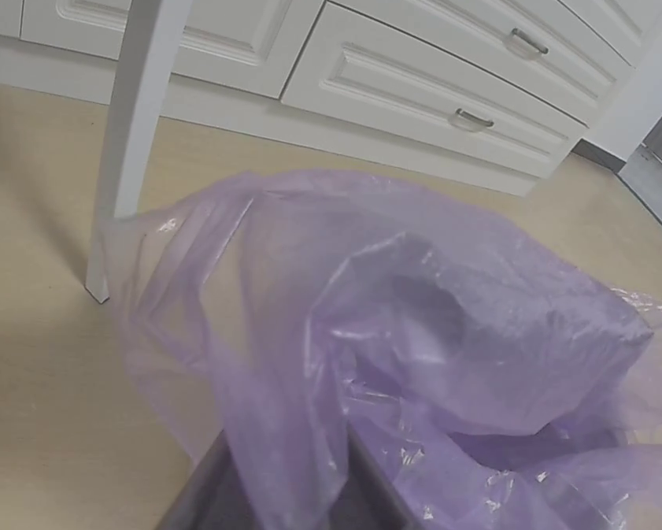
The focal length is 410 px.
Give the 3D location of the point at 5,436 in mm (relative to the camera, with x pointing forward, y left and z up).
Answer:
(254, 243, -146)

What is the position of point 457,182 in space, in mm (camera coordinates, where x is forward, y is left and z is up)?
(932, -300, 187)

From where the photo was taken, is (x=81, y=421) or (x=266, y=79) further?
(x=266, y=79)

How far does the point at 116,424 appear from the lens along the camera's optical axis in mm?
310

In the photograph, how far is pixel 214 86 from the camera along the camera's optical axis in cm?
56.9

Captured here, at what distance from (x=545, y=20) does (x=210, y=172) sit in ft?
2.144

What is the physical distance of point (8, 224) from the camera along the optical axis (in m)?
0.352

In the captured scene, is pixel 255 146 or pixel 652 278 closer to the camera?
pixel 255 146

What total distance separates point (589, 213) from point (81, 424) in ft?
5.164

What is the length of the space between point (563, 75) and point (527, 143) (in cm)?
18.2

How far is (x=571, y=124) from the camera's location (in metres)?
0.881

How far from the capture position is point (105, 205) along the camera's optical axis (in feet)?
0.913

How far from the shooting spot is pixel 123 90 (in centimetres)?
21.1

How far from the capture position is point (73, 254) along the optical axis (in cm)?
37.6

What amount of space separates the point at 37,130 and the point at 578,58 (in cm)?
99.8

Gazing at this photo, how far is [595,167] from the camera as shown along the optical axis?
6.641 ft

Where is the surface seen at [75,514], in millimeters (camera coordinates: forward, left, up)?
(252, 181, -195)

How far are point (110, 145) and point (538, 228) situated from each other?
102.6 centimetres

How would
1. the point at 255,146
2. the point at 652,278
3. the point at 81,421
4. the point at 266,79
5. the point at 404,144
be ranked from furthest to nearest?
1. the point at 652,278
2. the point at 404,144
3. the point at 255,146
4. the point at 266,79
5. the point at 81,421

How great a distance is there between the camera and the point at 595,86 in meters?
0.798

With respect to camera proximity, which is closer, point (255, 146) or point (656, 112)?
point (255, 146)

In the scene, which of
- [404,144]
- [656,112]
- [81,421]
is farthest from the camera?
[656,112]

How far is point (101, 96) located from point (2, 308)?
374 millimetres
